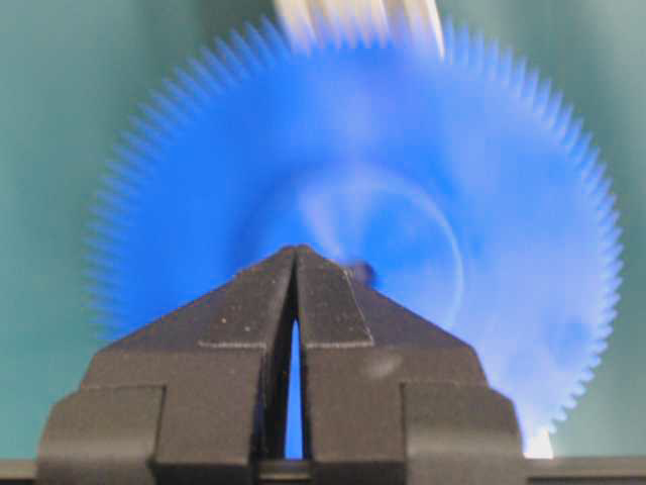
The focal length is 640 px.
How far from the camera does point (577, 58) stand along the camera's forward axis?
22.4 cm

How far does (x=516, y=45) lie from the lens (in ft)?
0.741

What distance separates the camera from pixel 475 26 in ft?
0.744

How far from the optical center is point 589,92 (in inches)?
8.82
